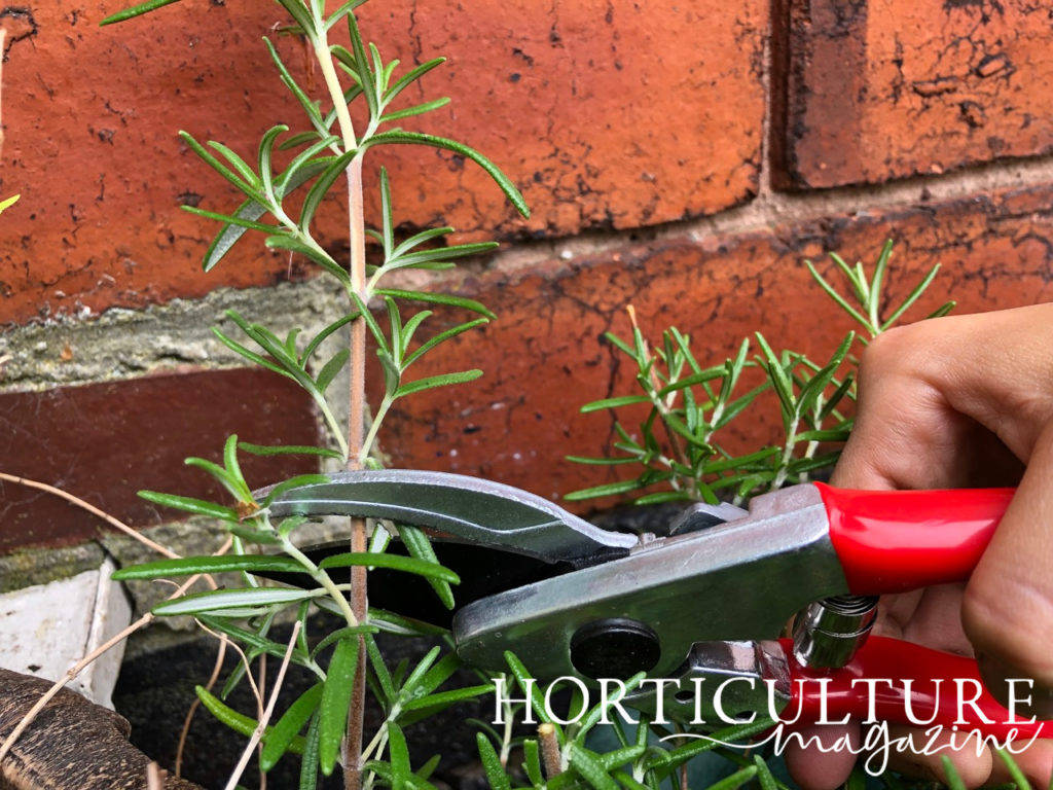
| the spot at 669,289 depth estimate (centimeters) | 32 |
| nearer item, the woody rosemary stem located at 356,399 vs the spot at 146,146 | woody rosemary stem located at 356,399 |
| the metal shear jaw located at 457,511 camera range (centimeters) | 22 |
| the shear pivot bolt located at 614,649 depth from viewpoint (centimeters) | 23 |
